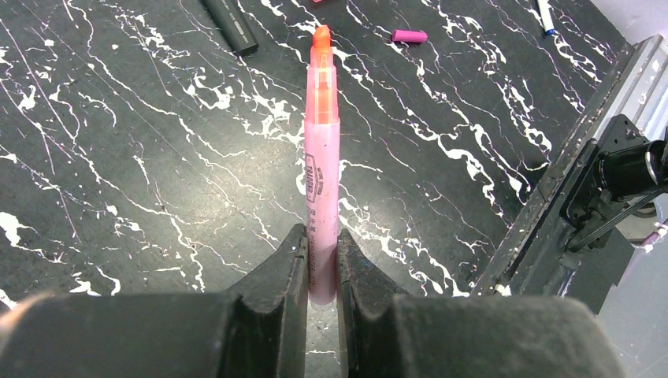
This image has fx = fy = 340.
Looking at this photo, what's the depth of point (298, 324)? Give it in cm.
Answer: 9 centimetres
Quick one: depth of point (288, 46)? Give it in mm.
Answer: 351 millimetres
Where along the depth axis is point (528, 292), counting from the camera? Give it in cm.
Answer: 38 centimetres
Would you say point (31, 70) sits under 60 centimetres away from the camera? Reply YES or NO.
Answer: YES
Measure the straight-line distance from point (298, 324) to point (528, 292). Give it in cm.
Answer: 38 centimetres
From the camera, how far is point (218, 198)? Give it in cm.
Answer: 30 centimetres
